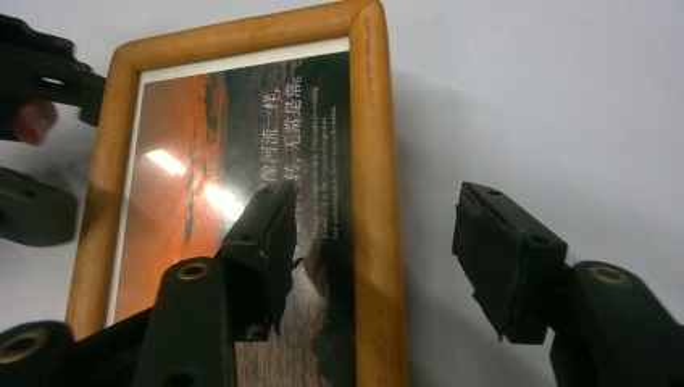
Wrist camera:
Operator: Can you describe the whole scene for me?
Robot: A picture in a light brown wooden frame lies on a white surface, with an orange and dark image and lines of pale Chinese and smaller English text. Black gripper jaws reach in from the bottom, one over the picture and the other to the right of the frame. More black gripper parts are at the left edge, with what looks like a fingertip beside them.
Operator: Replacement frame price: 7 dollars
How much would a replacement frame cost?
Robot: A replacement frame would cost 7 dollars.
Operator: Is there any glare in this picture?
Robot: Yes, bright reflections of light show on the shiny surface of the framed picture.
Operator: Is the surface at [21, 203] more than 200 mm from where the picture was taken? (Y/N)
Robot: N
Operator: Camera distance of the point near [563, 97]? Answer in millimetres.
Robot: 164
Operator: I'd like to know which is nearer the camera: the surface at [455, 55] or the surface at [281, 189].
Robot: surface at [281, 189]
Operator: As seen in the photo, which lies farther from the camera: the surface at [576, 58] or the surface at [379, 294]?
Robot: surface at [576, 58]
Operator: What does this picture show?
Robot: It shows black gripper jaws over a wooden-framed picture on a plain white surface.
